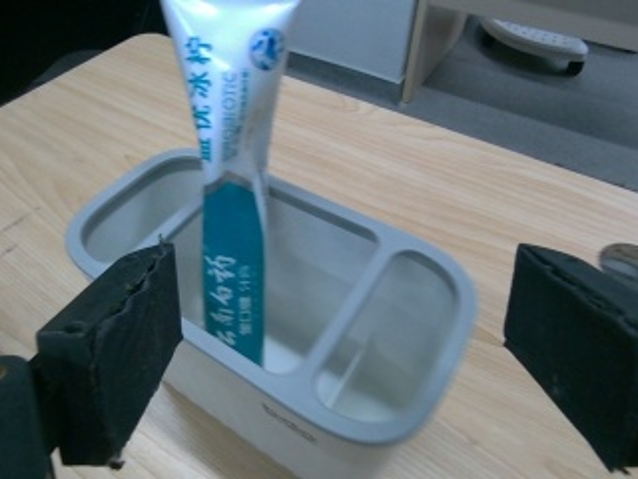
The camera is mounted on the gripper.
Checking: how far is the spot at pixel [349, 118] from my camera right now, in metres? 0.410 metres.
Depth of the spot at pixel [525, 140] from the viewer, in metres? 1.371 metres.
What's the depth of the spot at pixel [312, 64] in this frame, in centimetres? 157.5 centimetres.
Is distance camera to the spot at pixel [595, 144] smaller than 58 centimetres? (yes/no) No.
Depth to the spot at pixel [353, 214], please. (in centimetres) 17.3 centimetres.
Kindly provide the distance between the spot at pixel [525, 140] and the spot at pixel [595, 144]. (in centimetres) 21.1 centimetres.
